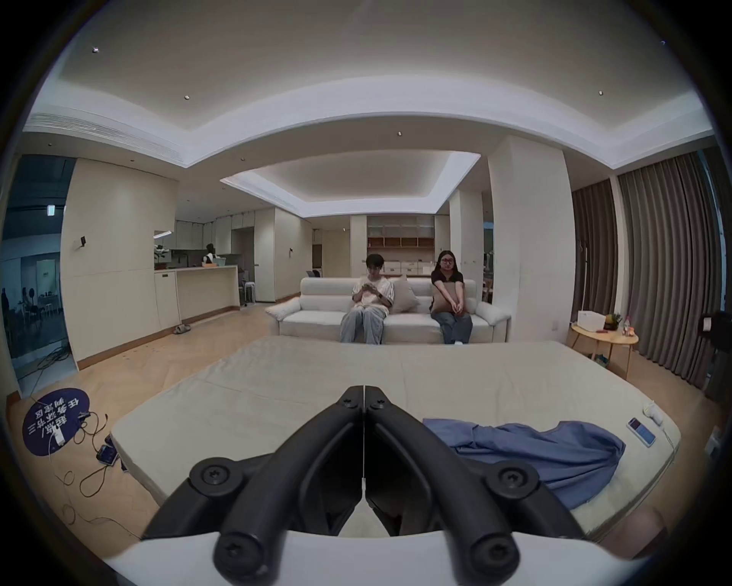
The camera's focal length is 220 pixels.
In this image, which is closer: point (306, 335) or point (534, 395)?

Point (534, 395)

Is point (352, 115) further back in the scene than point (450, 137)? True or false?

False

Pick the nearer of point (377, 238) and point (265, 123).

Point (265, 123)

